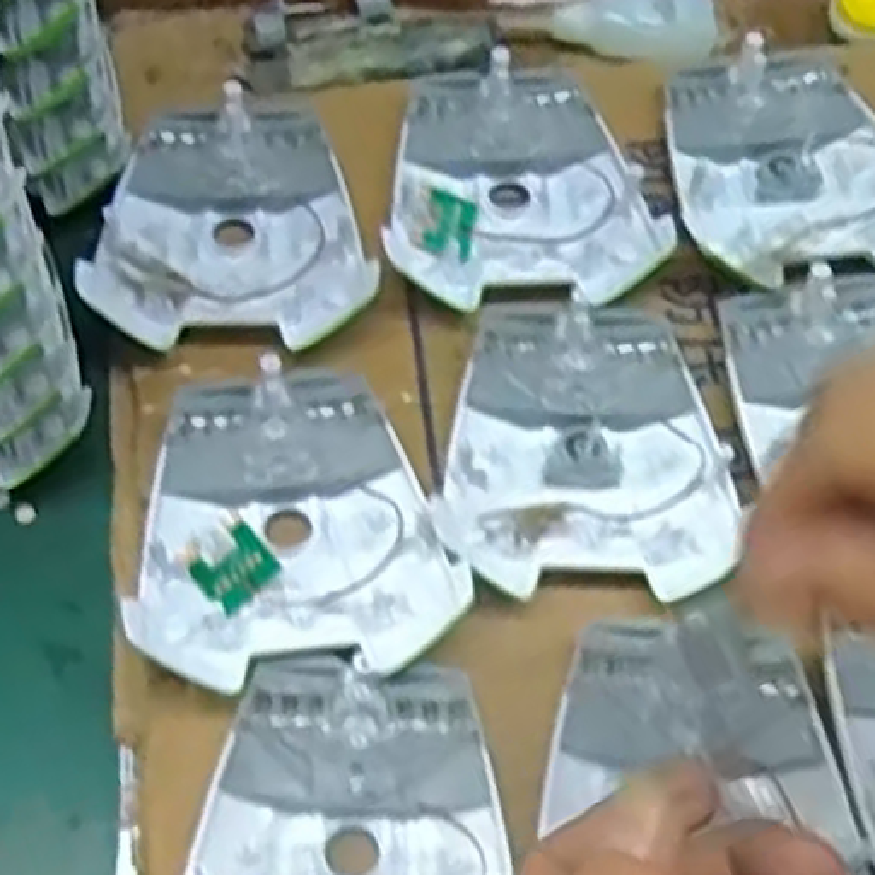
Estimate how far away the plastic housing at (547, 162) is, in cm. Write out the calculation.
Edges: (382, 231), (677, 231)
Physical span ≈ 11.2 cm
Apparent span = 677 − 382 = 295 px
Focal length ≈ 1270 px
Depth = focal length × physical span / apparent span = 1270 × 11.2 / 295 = 48.2 cm
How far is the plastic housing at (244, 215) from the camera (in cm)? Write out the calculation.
Edges: (74, 266), (380, 266)
Physical span ≈ 11.3 cm
Apparent span = 380 − 74 = 306 px
Depth = focal length × physical span / apparent span = 1270 × 11.3 / 306 = 46.9 cm
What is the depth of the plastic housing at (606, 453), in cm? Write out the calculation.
Edges: (434, 509), (741, 509)
Physical span ≈ 10.4 cm
Apparent span = 741 − 434 = 307 px
Depth = focal length × physical span / apparent span = 1270 × 10.4 / 307 = 43.0 cm
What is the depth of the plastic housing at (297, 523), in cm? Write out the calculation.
Edges: (121, 599), (472, 599)
Physical span ≈ 11.3 cm
Apparent span = 472 − 121 = 351 px
Depth = focal length × physical span / apparent span = 1270 × 11.3 / 351 = 40.9 cm
